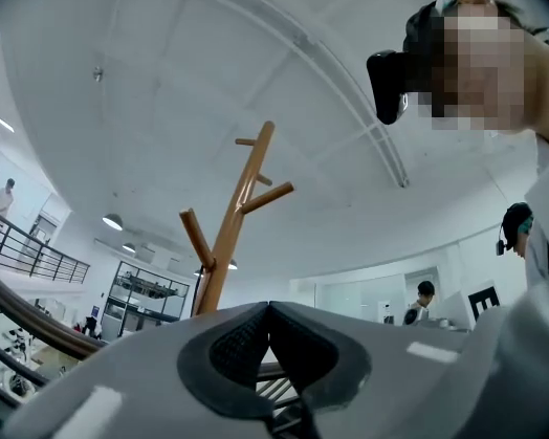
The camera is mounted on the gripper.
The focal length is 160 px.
please estimate depth for the point at column 347, row 251
Round it. Reply in plain English.
Its depth is about 306cm.

How far is the rack at column 234, row 222 from me, looking through this camera? Round it. Reply in plain English.
Close to 25cm.

Looking at this photo, what's the depth of the point at column 376, row 153? Round it. Reply in plain English.
It's about 231cm away.

Depth to the point at column 228, row 163, please. Round it. Reply in plain English.
It's roughly 291cm from the lens.

Guess how far the point at column 290, row 232 is from the lens. Round it. Reply in plain English.
432cm, roughly.

So how far is the rack at column 234, row 222 from the point at column 290, row 232? Round it. Reply in plain English.
Roughly 412cm.

Distance of the point at column 247, row 227 relative to the point at column 347, row 251? Round it. Reply in plain English.
About 276cm, straight-line.

